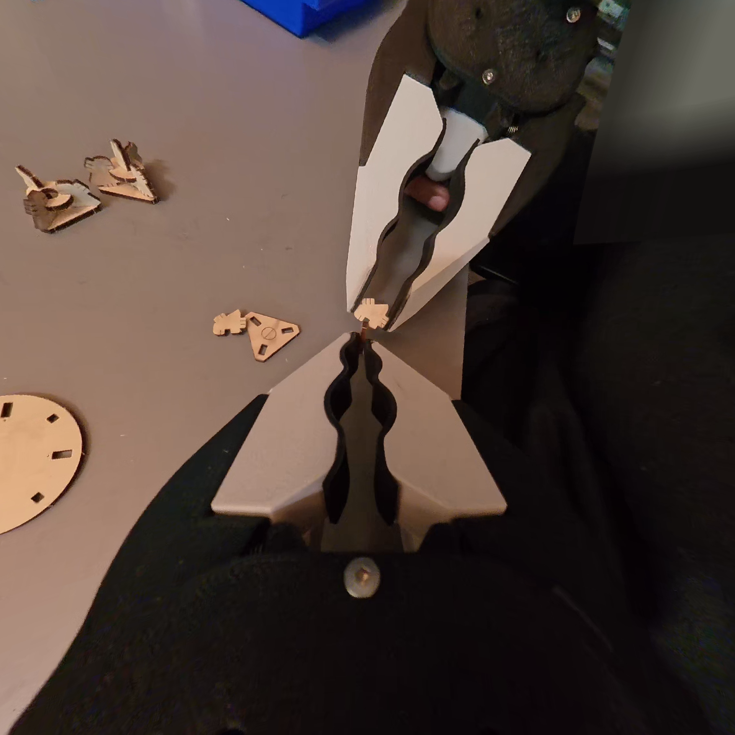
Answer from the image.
- Range to the grey table located at (179, 258), in cm?
- It's roughly 17.2 cm from the lens.
- Any idea how far the wooden triangle plate located at (270, 334) is from the slotted disc located at (31, 461), in cm?
- Roughly 10.7 cm.
- What depth does the camera see the slotted disc located at (31, 461) at, in cm?
- The depth is 12.0 cm.
- Verify: the wooden triangle plate located at (270, 334) has smaller depth from the camera than the surface at (394, 118).
- no
